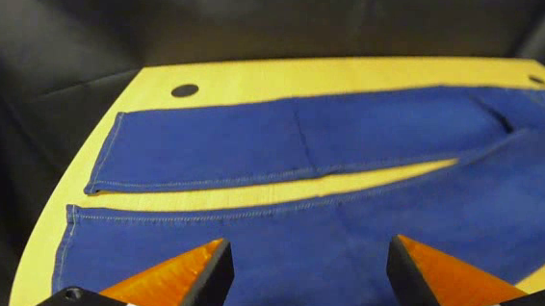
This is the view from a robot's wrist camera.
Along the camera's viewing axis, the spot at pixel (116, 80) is 58 centimeters out.
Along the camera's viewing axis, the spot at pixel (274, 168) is 34 centimeters out.
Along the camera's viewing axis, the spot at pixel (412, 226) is 26 centimeters out.
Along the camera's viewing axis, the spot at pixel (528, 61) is 57 centimeters out.
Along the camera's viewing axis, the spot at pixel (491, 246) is 23 centimeters out.
